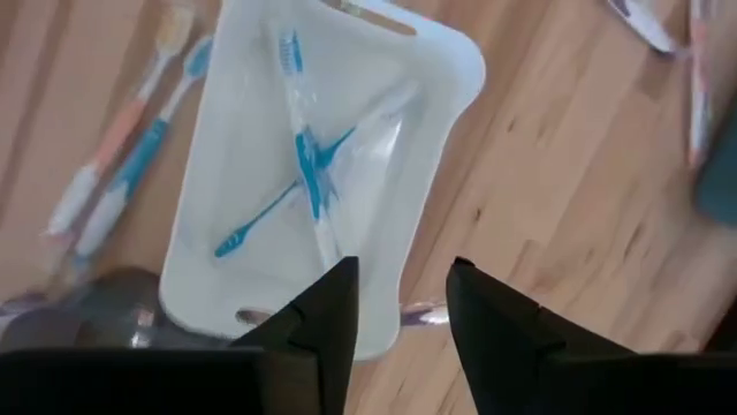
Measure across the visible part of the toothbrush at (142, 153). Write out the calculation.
True span ≈ 18.2 cm
Endpoints: (76, 263), (211, 39)
Span in pixels = √((211 - 76)² + (263 - 39)²) = 262 px
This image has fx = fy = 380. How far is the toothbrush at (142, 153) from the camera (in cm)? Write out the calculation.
Distance from the camera = focal length × true span / span in pixels = 380 × 18.2 / 262 = 26.4 cm
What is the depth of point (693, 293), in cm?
36.6
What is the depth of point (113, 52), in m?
0.24
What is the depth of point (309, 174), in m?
0.26
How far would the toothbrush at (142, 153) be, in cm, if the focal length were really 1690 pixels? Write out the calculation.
Distance from the camera = focal length × true span / span in pixels = 1690 × 18.2 / 262 = 117.4 cm
